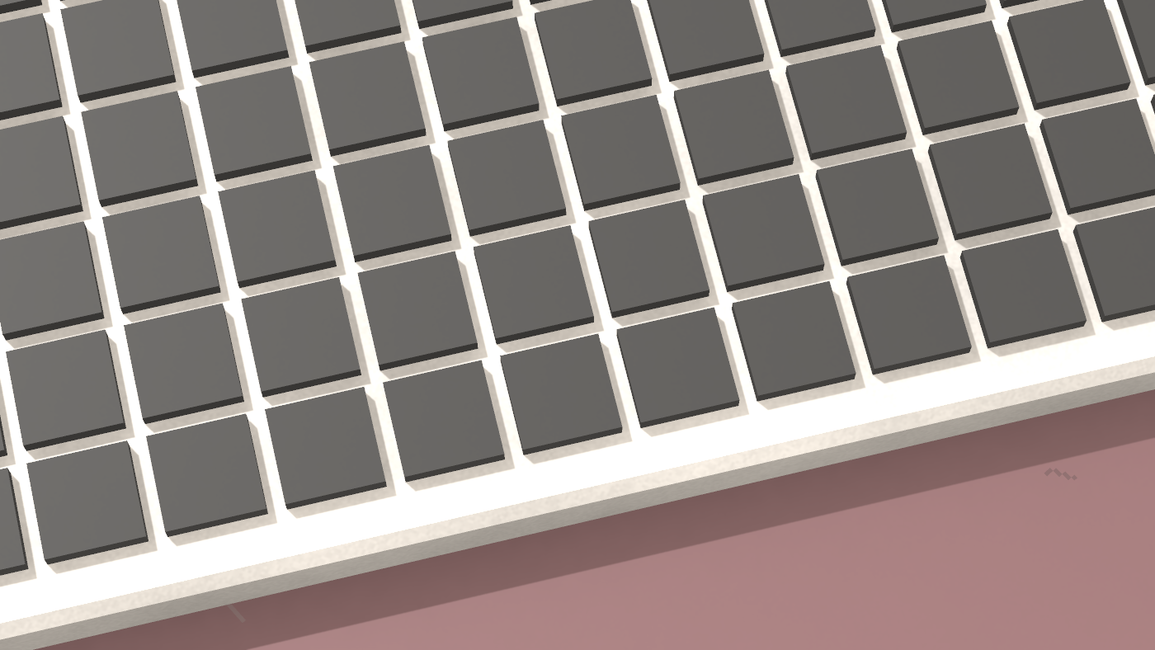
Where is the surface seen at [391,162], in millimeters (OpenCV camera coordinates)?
(-30, -26, 480)

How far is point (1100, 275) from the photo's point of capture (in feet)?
1.552

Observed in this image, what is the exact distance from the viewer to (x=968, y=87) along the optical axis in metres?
0.484

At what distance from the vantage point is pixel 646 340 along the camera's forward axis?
1.541 feet

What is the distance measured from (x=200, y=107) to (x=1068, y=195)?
14.2 cm

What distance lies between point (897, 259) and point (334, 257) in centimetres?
9.0

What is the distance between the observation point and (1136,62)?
489 millimetres

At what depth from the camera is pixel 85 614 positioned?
18.07 inches

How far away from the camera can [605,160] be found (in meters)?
0.480

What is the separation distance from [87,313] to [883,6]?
0.140 m

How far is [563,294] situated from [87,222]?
78mm

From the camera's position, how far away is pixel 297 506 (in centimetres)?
46.3

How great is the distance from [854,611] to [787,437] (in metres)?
0.030

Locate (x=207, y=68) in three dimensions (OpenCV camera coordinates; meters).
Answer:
(-0.061, -0.042, 0.486)

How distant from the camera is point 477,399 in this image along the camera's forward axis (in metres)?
0.466

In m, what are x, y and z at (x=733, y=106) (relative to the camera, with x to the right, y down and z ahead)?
(0.026, -0.036, 0.483)

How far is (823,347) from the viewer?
0.469 meters

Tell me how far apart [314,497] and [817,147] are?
0.326 feet
